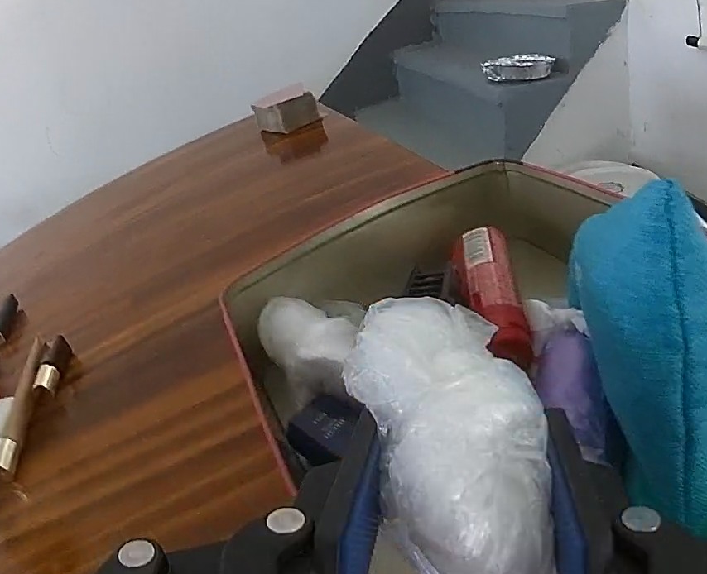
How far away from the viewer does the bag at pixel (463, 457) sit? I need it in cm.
approximately 9.5 centimeters

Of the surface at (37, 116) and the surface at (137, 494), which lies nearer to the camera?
the surface at (137, 494)

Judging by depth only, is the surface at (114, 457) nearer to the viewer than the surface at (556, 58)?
yes

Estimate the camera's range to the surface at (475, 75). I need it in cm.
approximately 137.2 centimeters

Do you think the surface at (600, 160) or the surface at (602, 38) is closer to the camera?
the surface at (602, 38)

